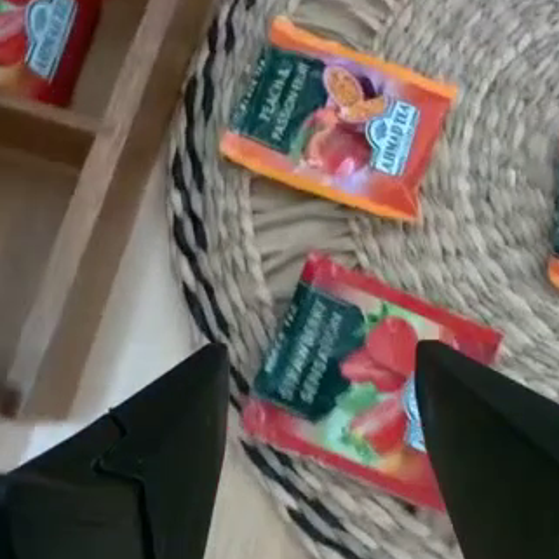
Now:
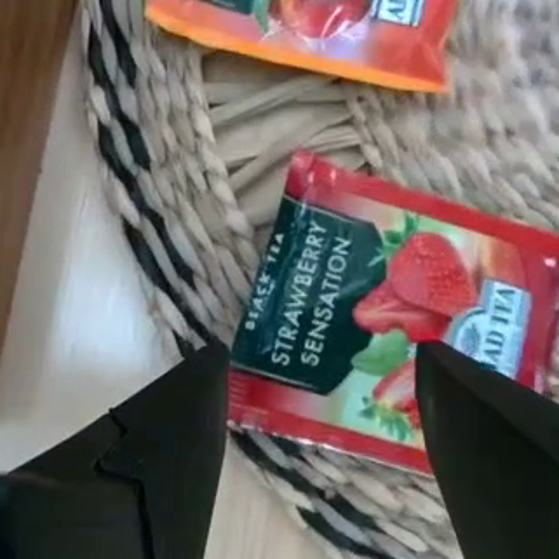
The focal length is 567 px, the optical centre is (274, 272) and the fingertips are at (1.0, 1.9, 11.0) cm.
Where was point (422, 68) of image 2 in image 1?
[401, 204]
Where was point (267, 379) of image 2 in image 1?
[277, 408]
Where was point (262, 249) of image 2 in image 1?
[279, 316]
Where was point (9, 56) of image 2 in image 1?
[127, 168]
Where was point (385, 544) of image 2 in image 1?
[347, 540]
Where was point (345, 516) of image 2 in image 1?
[321, 516]
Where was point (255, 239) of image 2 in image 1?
[274, 309]
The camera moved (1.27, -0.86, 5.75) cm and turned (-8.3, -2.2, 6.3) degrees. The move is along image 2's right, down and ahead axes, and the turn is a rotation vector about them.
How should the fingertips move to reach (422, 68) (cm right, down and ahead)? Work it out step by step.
Same point in image 1: (401, 204)
Lens distortion: small
Without the rotation = (401, 204) rotated by (8.3, 2.2, -6.3) degrees = (415, 102)
Parallax in y = 102 - 68 = 34 px
Pixels from centre = 102 - 272 = -170 px
Depth = (focal length * move down - pixels from centre * move ahead) / parallax = (567 * (-0.86) - (-170) * 5.75) / 34 = (-487.62 - (-977.5)) / 34 = 489.88 / 34 = 14.4 cm
Right of the camera = (x - centre x) * depth / focal length = (422 - 274) * 14.4 / 567 = 3.8 cm
Down from the camera = (y - centre y) * depth / focal length = (68 - 272) * 14.4 / 567 = -5.2 cm
From the fingertips = (right, down, depth) - fingertips = (3.8, -5.2, 14.4) - (1.0, 1.9, 11.0) = (2.8, -7.1, 3.4) cm
Between the fingers? no
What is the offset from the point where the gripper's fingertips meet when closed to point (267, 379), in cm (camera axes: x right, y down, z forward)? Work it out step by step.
Same point in image 1: (277, 408)
Lens distortion: small
Without the rotation = (277, 408) rotated by (8.3, 2.2, -6.3) degrees = (309, 321)
Parallax in y = 321 - 379 = -58 px
Pixels from centre = 321 - 272 = 49 px
Depth = (focal length * move down - pixels from centre * move ahead) / parallax = (567 * (-0.86) - 49 * 5.75) / (-58) = (-487.62 - 281.75) / (-58) = -769.37 / (-58) = 13.3 cm
Right of the camera = (x - centre x) * depth / focal length = (267 - 274) * 13.3 / 567 = -0.2 cm
Down from the camera = (y - centre y) * depth / focal length = (379 - 272) * 13.3 / 567 = 2.5 cm
From the fingertips = (right, down, depth) - fingertips = (-0.2, 2.5, 13.3) - (1.0, 1.9, 11.0) = (-1.2, 0.6, 2.3) cm
Between the fingers? no
